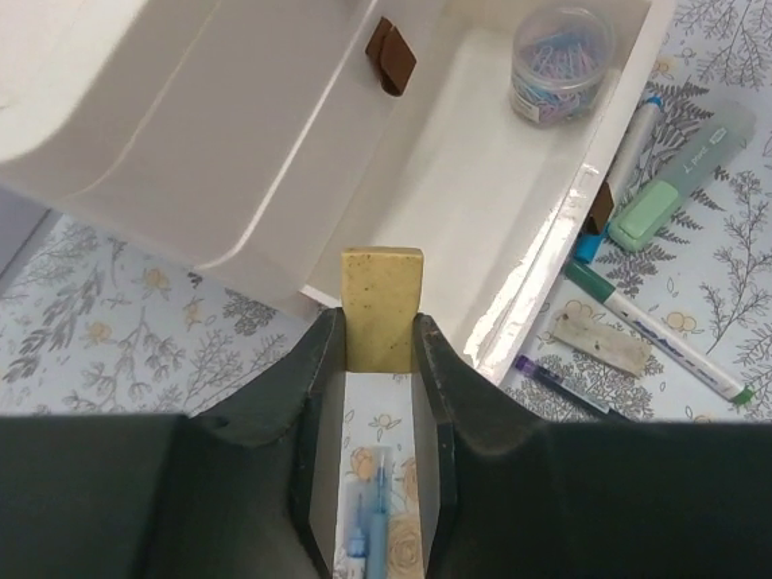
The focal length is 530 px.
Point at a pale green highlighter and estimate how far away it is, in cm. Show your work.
Location: (730, 128)
Edges: (668, 162), (695, 188)
Span in pixels = sqrt((695 - 668)^2 + (188 - 162)^2) = 37 px
True span ≈ 2.3 cm
Distance = focal length * true span / span in pixels = 530 * 2.3 / 37 = 32.9 cm
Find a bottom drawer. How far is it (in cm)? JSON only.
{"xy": [491, 191], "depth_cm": 35.9}
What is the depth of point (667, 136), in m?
0.350
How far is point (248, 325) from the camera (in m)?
0.373
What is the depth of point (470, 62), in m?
0.389
